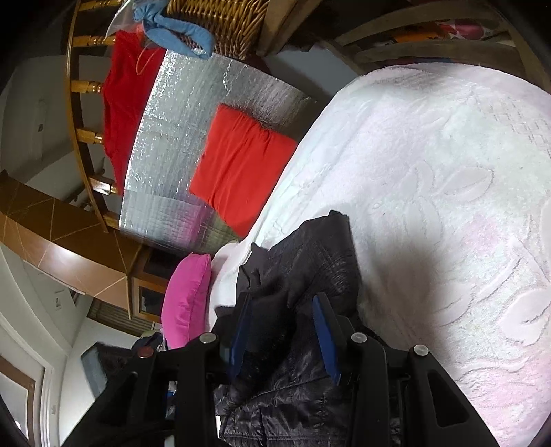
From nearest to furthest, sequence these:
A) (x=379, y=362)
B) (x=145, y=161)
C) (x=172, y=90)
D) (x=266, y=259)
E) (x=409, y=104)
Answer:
(x=379, y=362) → (x=409, y=104) → (x=266, y=259) → (x=172, y=90) → (x=145, y=161)

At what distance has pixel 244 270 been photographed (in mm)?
542

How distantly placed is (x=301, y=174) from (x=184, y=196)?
66.2 centimetres

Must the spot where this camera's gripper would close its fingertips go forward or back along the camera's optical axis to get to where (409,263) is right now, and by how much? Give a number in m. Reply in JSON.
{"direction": "forward", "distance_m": 0.042}

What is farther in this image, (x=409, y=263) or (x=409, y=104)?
(x=409, y=104)

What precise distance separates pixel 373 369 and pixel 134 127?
101.7cm

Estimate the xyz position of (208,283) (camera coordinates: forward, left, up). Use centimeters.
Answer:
(65.2, 22.8, -13.5)

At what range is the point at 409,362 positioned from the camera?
6.2 cm

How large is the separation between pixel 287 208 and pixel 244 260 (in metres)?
0.24

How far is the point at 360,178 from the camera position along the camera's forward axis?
10.58 inches

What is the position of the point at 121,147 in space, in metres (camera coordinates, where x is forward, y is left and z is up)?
(0.678, 0.702, 0.421)

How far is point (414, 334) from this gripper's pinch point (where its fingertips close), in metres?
0.12

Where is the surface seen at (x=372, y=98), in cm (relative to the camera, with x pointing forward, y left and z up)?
(28.1, -16.2, 25.1)

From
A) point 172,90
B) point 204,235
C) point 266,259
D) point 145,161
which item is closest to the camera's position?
point 266,259

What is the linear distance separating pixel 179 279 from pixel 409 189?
26.76 inches

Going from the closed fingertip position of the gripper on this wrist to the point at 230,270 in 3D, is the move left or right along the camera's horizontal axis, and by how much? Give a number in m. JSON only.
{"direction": "left", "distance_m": 0.153}

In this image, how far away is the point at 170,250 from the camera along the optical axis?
3.507 ft

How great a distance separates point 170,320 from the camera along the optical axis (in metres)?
0.61

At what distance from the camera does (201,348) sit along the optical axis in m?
0.07

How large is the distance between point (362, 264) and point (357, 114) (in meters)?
0.27

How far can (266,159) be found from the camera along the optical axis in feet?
2.07

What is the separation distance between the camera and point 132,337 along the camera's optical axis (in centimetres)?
346.7

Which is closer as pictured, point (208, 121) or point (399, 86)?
point (399, 86)

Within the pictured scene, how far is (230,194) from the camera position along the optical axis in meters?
0.73

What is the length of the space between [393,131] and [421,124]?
4.5 cm

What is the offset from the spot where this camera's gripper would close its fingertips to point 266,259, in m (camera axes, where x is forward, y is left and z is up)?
(0.292, 0.028, 0.001)

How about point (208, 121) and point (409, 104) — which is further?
point (208, 121)
